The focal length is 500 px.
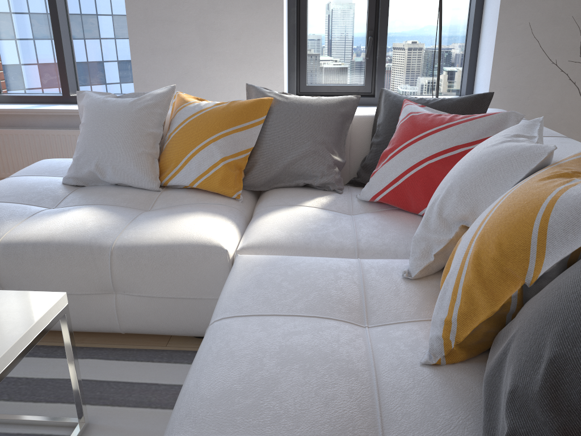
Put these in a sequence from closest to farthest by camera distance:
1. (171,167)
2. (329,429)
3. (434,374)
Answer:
(329,429)
(434,374)
(171,167)

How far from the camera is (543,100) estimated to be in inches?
125

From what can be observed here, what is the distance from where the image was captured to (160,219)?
1.88m

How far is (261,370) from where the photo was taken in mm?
1035

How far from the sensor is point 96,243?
1.74 metres

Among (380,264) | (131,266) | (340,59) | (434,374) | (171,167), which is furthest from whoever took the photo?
(340,59)

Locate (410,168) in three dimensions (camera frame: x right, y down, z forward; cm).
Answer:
(45, -18, 189)

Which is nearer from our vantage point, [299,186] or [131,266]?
[131,266]

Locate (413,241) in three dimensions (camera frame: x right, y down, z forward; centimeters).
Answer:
(35, 7, 144)

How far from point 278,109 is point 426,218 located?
1.05 m

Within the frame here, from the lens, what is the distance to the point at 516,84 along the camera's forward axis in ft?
10.4

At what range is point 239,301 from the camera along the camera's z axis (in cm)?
133

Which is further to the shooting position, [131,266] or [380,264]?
[131,266]

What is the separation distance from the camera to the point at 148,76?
3306mm

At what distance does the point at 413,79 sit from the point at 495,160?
251cm

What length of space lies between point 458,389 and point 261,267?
69 centimetres

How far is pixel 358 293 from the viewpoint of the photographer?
136 cm

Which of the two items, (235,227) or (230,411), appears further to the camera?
(235,227)

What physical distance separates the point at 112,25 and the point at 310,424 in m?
3.53

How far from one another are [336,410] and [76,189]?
1.80 m

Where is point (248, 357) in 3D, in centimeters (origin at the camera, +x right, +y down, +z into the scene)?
(-9, 30, 108)

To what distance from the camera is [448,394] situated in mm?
963

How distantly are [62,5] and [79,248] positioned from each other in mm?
2630
